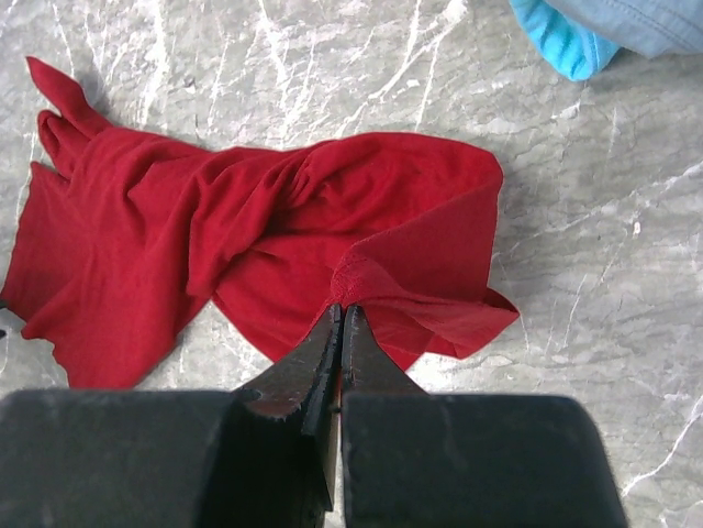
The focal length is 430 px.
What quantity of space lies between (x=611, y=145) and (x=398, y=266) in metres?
0.177

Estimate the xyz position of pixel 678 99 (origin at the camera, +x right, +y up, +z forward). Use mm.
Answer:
(185, 94, 249)

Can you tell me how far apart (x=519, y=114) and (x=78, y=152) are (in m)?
0.382

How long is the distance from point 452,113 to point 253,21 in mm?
185

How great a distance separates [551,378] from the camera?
291 millimetres

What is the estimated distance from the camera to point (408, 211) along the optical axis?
1.022 ft

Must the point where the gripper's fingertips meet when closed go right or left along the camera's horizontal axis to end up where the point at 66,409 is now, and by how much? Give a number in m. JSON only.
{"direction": "left", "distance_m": 0.018}

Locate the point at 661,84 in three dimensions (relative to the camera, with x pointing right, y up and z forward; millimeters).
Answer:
(177, 104, 251)

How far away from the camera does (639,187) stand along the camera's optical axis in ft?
0.856

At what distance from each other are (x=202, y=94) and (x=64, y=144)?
146 mm

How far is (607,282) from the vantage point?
0.895 feet

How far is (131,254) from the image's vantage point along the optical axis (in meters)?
0.401

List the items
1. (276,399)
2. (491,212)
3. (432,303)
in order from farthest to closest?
(491,212) > (432,303) > (276,399)

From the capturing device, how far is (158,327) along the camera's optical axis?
0.394 meters

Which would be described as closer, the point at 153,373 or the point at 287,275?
the point at 287,275

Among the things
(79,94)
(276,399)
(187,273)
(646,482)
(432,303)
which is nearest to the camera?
(276,399)

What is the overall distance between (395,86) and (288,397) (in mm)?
283

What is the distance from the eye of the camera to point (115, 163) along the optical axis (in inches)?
14.75

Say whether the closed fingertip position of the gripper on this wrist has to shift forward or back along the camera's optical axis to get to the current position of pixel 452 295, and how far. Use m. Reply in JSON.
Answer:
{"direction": "forward", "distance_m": 0.068}

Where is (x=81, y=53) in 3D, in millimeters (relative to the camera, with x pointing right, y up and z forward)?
(-279, 208, 428)

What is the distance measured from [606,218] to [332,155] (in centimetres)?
18.5

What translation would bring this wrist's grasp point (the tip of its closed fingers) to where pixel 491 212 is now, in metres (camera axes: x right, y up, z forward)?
(0.077, 0.045, 0.087)

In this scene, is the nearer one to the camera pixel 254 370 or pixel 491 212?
pixel 491 212

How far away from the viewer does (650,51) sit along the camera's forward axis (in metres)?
0.192

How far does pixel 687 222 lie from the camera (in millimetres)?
254

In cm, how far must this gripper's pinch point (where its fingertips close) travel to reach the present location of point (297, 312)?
20.4

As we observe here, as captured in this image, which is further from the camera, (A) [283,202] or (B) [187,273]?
(B) [187,273]
